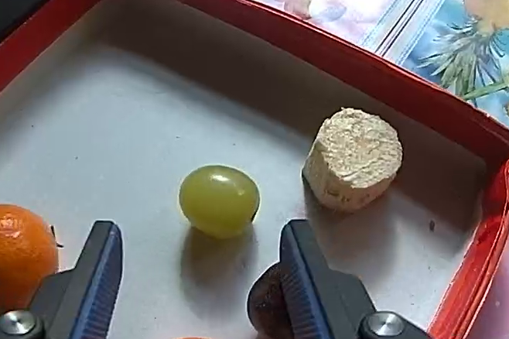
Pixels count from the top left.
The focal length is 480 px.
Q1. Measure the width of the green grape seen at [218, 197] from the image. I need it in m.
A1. About 0.025 metres, judging by the image.

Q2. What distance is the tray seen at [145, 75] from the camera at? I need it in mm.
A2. Roughly 202 millimetres from the viewpoint.

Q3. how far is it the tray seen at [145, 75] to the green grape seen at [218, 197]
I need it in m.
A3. Straight line: 0.076 metres.

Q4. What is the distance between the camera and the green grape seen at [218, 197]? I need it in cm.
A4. The depth is 14.6 centimetres.

